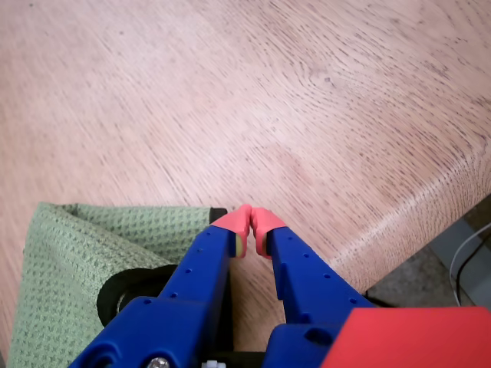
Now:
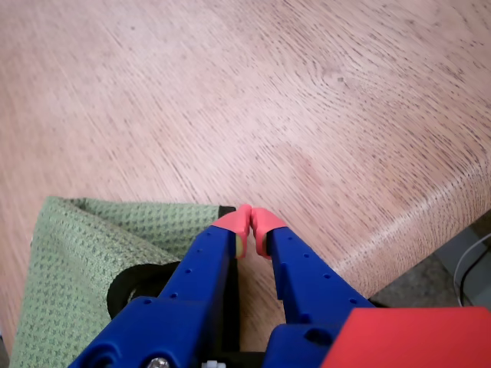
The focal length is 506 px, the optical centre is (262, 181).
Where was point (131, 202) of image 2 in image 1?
[123, 206]
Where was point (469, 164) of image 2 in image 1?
[456, 160]
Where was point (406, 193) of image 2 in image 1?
[394, 190]
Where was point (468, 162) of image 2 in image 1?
[454, 158]
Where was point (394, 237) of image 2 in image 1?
[383, 234]
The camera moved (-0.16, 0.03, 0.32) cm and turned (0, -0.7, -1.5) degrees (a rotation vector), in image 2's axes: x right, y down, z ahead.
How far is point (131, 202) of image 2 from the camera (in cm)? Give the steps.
In image 1: (123, 206)
Lens distortion: small
Without the rotation = (123, 206) rotated by (0, 0.7, 1.5) degrees = (129, 202)
Shift in x = 129 - 131 = -2 px, too small to triangulate
Estimated depth: about 25.3 cm
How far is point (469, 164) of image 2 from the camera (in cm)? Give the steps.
In image 1: (456, 160)
Lens distortion: too large to triangulate
Estimated depth: about 21.6 cm
